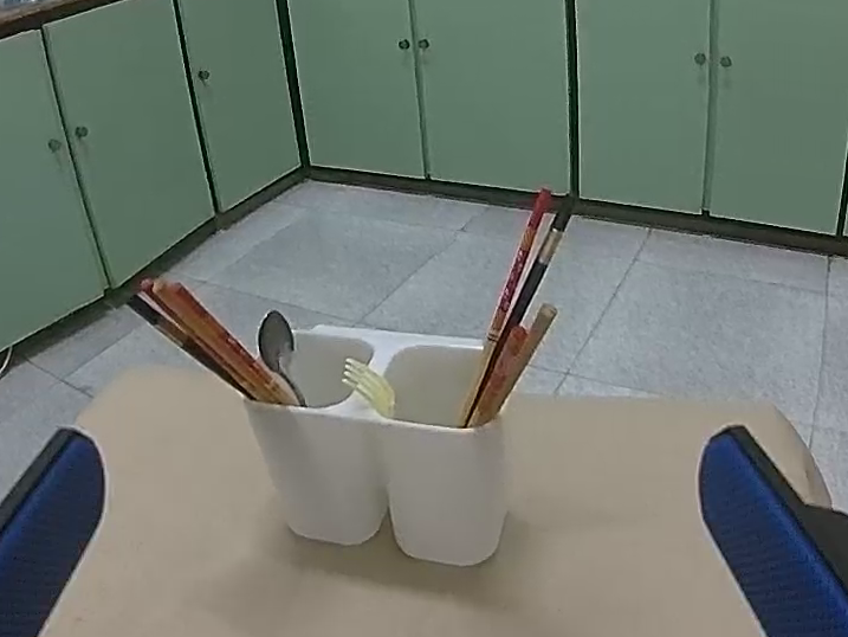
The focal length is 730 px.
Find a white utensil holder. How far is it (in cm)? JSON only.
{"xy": [343, 468], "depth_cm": 39.9}
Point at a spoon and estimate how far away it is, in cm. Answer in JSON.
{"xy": [278, 340], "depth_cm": 43.3}
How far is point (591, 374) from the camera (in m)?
1.35
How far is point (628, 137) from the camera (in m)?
1.80
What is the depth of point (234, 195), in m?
2.13
